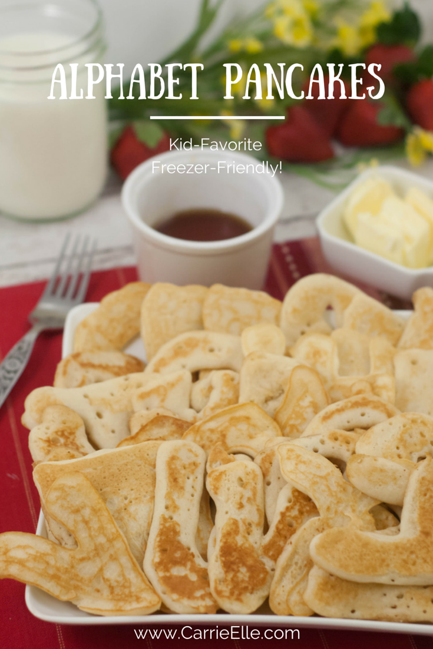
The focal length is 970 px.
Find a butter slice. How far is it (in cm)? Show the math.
Location: (366, 201)
Opposite edges: (345, 223), (383, 179)
Size in pixels = √((383 − 345)² + (223 − 179)²) = 58 px
Real size ≈ 3.4 cm
Depth = focal length × real size / size in pixels = 970 × 3.4 / 58 = 56.9 cm
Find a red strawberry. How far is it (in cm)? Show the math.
Location: (298, 138)
Opposite edges: (267, 129), (331, 148)
Size in pixels = √((331 − 267)² + (148 − 129)²) = 67 px
Real size ≈ 4.5 cm
Depth = focal length × real size / size in pixels = 970 × 4.5 / 67 = 65.1 cm
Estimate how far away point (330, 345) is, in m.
0.46
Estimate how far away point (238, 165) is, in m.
0.55
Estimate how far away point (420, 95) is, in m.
0.65
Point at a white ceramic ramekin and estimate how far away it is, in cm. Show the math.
Location: (209, 193)
Opposite edges: (123, 205), (273, 228)
Size in pixels = √((273 − 123)² + (228 − 205)²) = 152 px
Real size ≈ 8.3 cm
Depth = focal length × real size / size in pixels = 970 × 8.3 / 152 = 53.0 cm
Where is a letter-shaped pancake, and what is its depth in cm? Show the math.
Location: (178, 530)
Opposite edges: (176, 440), (181, 612)
Size in pixels = √((181 − 176)² + (612 − 440)²) = 172 px
Real size ≈ 7.1 cm
Depth = focal length × real size / size in pixels = 970 × 7.1 / 172 = 40.0 cm
